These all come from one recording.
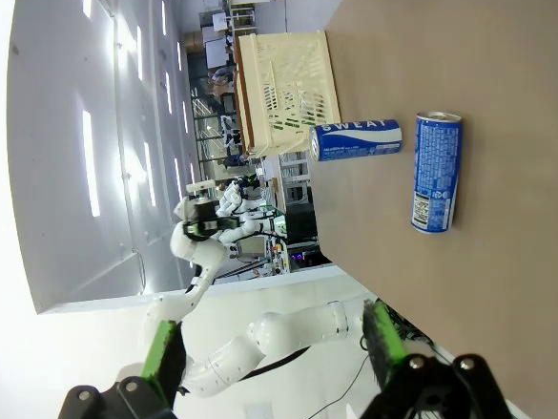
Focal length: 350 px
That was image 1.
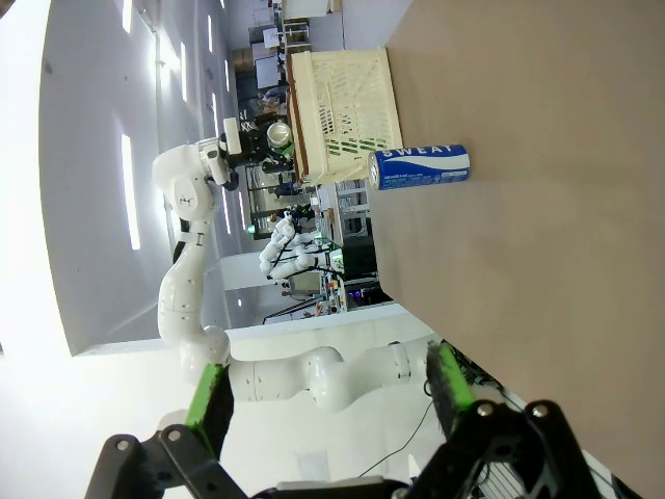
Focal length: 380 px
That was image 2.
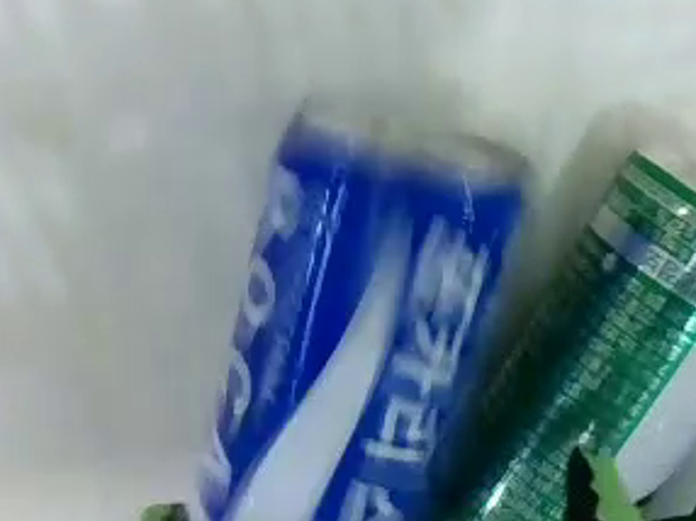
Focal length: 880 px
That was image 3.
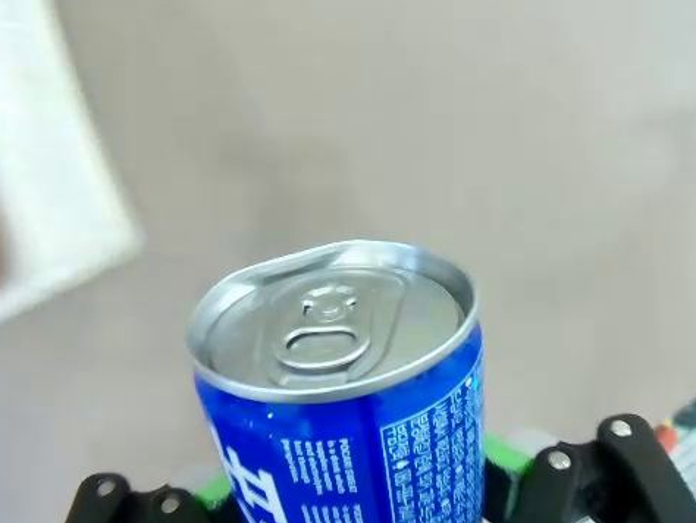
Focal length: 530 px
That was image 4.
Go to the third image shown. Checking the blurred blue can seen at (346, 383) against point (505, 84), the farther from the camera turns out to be point (505, 84).
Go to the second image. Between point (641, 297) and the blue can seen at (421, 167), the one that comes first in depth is point (641, 297).
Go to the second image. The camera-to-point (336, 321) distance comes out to 73.7 in.
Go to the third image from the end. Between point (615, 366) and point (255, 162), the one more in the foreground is point (615, 366).
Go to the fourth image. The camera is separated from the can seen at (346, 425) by 3.1 in.
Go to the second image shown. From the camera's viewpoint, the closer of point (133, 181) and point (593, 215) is point (593, 215).
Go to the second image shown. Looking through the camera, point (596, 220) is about 10.2 in away.
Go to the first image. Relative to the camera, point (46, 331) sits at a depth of 71.0 in.
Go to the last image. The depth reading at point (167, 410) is 14.9 in.
